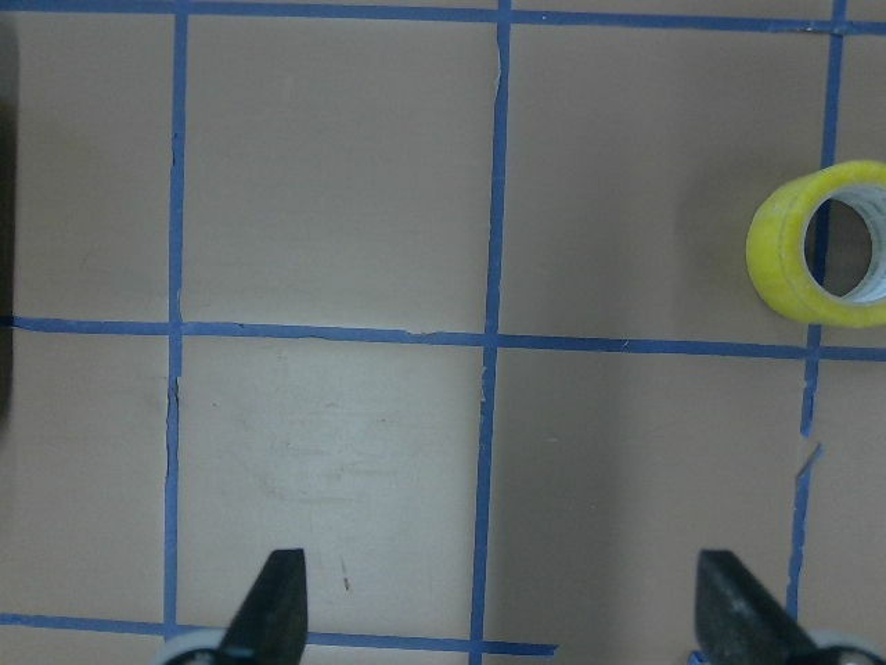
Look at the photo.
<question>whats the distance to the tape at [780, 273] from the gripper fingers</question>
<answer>36.3 cm.</answer>
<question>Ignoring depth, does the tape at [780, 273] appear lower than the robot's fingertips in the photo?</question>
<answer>No.</answer>
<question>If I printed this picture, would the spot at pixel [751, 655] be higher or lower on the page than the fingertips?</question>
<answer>Lower.</answer>
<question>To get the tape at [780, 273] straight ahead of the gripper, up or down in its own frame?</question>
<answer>Up.</answer>
